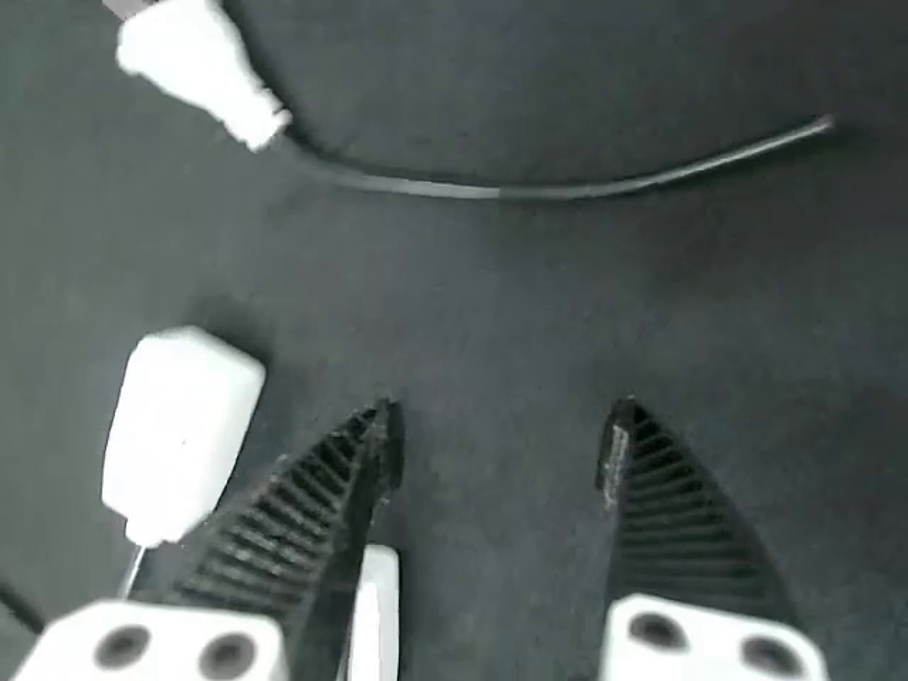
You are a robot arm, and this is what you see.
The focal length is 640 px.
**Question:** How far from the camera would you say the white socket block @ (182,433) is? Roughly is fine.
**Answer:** Approx. 0.17 m

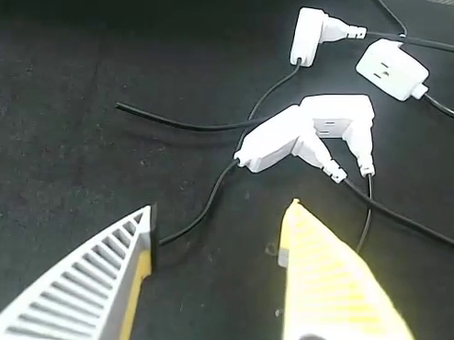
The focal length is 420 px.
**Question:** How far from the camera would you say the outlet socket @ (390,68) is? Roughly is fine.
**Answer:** Approx. 0.34 m

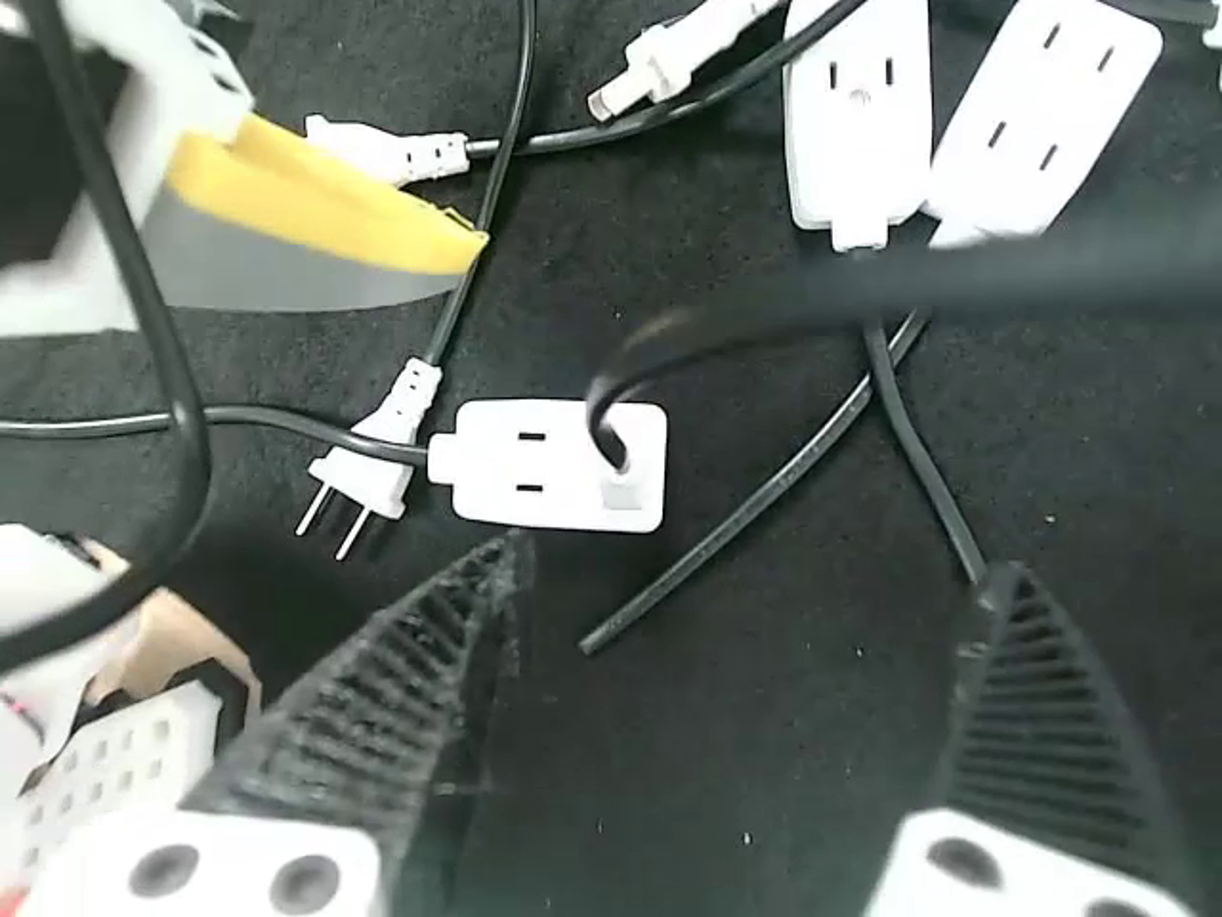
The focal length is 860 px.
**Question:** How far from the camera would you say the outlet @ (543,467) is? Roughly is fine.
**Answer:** Approx. 0.20 m

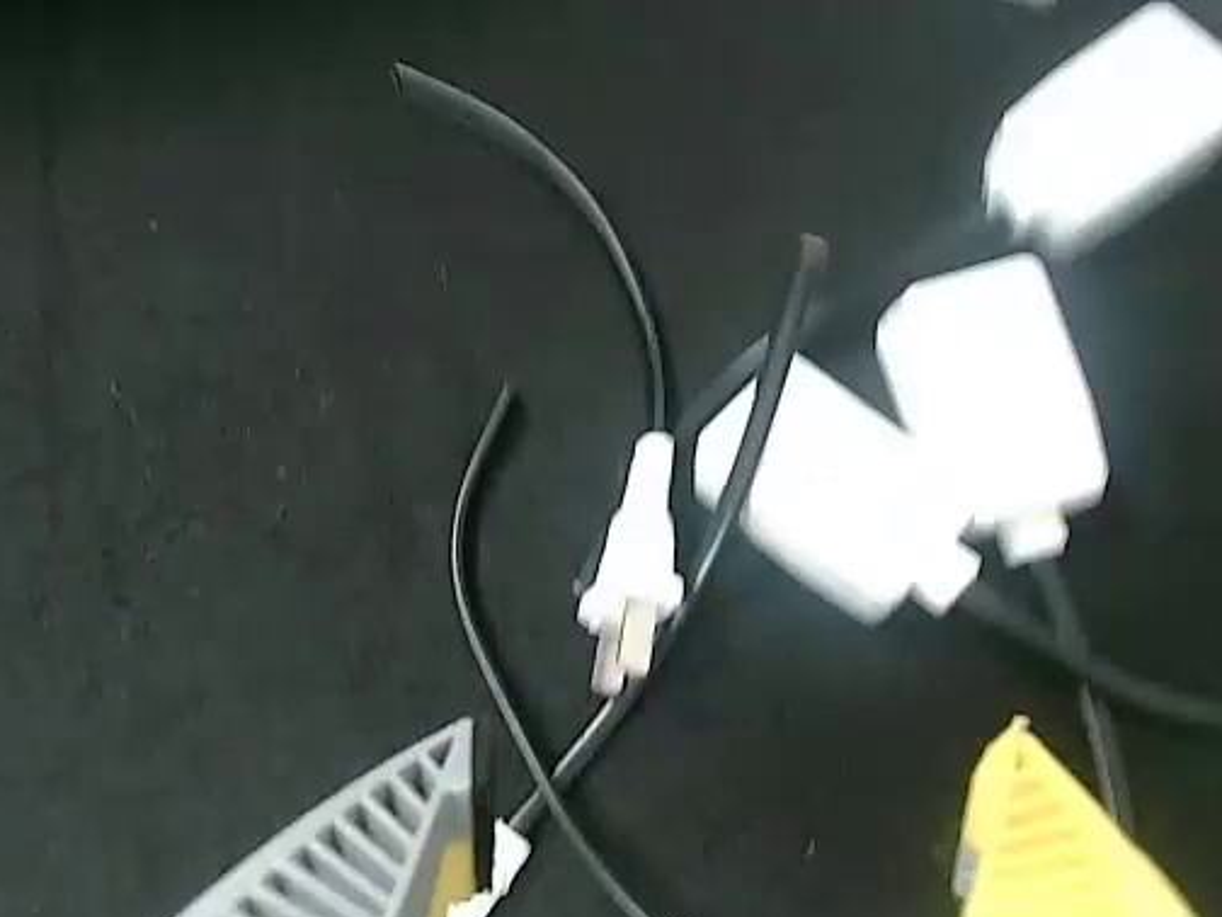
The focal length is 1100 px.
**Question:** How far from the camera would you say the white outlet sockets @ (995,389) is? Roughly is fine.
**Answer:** Approx. 0.22 m

